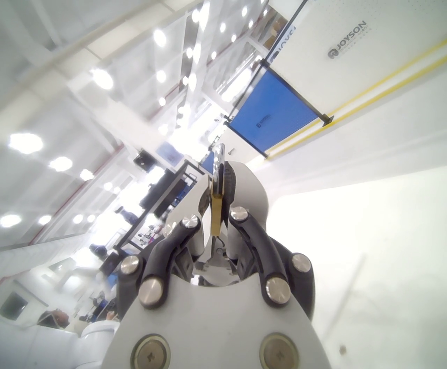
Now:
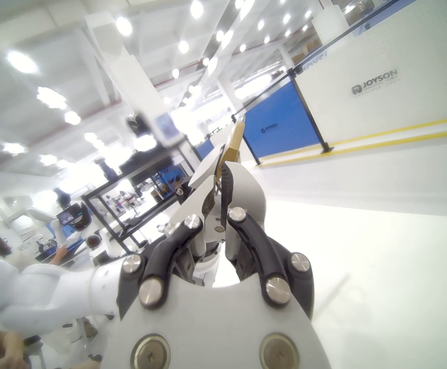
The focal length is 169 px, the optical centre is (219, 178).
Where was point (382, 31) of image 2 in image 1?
out of view
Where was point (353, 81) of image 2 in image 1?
[327, 46]
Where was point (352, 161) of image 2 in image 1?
[356, 123]
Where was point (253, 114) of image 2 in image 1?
[245, 111]
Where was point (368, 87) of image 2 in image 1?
[343, 47]
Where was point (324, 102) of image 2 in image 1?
[307, 77]
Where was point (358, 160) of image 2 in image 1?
[362, 121]
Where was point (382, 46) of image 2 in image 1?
[342, 4]
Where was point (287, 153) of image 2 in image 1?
[290, 137]
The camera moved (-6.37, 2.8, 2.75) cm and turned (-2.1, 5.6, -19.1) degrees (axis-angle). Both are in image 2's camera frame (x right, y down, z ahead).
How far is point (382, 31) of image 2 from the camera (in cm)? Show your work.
Match in image 1: out of view, so can't triangulate
Estimated depth ≈ 121.2 cm
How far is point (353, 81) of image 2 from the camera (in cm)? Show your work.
Match in image 1: (327, 46)
Lens distortion: too large to triangulate
Estimated depth ≈ 160.0 cm
